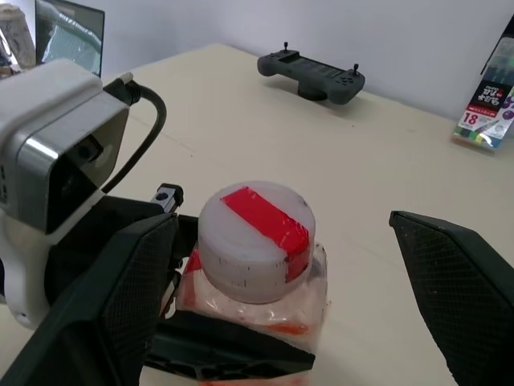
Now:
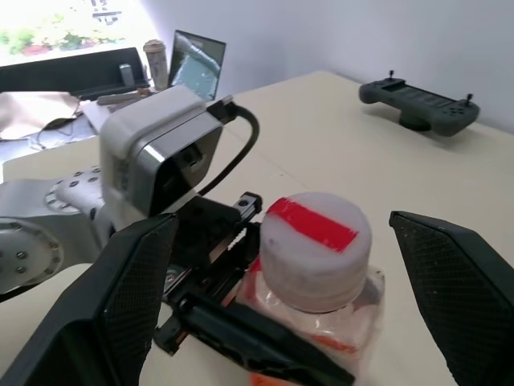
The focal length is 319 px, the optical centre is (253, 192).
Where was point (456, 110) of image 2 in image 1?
[346, 79]
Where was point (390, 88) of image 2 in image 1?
[286, 60]
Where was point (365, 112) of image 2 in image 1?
[265, 85]
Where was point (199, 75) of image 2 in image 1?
[76, 51]
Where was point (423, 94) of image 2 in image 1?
[317, 65]
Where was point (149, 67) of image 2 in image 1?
[6, 39]
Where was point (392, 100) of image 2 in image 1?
[289, 71]
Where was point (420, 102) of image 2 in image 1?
[315, 73]
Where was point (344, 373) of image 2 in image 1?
moved
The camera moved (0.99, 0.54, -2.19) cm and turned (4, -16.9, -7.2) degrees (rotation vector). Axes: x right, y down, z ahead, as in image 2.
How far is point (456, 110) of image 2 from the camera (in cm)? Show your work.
In image 1: (346, 79)
Lens distortion: small
Corrected for the turn = (346, 79) rotated by (-4, 16.9, 7.2) degrees = (472, 109)
Shift in x = 472 - 456 = 16 px
Pixels from centre = 472 - 253 = 219 px
Depth = (focal length * move right - pixels from centre * move ahead) / shift = (319 * 0.99 - 219 * (-2.19)) / 16 = (315.81 - (-479.61)) / 16 = 795.42 / 16 = 49.7 cm
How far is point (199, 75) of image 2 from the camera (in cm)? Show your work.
In image 1: (76, 51)
Lens distortion: small
Corrected for the turn = (76, 51) rotated by (-4, 16.9, 7.2) degrees = (202, 76)
Shift in x = 202 - 199 = 3 px, too small to triangulate
Estimated depth ≈ 102.1 cm
